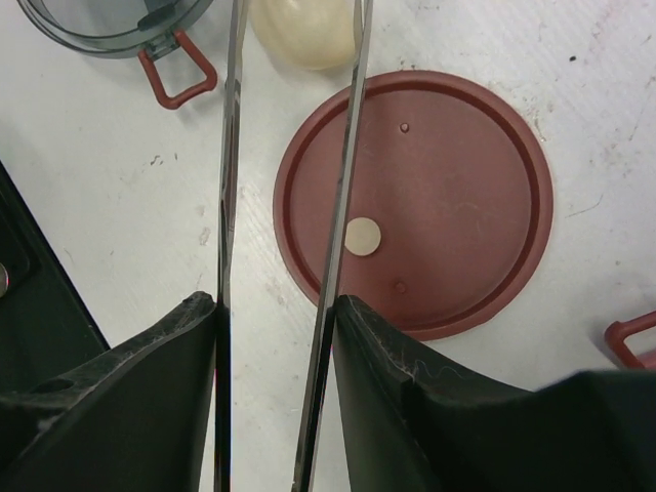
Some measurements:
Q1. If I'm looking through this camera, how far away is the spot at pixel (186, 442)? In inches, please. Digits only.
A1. 3.8

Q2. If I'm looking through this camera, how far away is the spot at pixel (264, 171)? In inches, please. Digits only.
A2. 10.7

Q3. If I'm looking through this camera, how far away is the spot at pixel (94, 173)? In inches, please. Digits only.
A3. 11.7

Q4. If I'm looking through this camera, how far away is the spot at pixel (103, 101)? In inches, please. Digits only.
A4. 11.6

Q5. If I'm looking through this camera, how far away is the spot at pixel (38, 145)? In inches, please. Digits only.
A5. 12.1

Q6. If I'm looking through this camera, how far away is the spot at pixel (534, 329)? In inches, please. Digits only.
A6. 9.7

